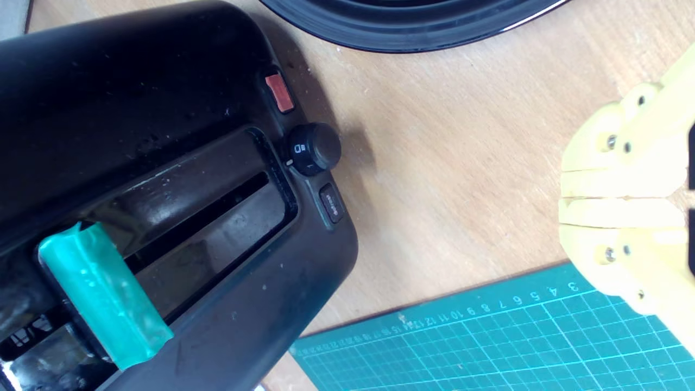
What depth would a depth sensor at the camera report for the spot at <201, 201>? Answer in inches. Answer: 9.2
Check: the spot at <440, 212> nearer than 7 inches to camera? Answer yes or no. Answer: No.
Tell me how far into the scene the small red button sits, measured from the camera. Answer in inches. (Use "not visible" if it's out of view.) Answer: 11.6
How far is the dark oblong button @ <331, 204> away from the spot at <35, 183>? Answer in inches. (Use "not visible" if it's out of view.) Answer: 7.5
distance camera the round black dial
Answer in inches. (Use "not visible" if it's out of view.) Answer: 11.1
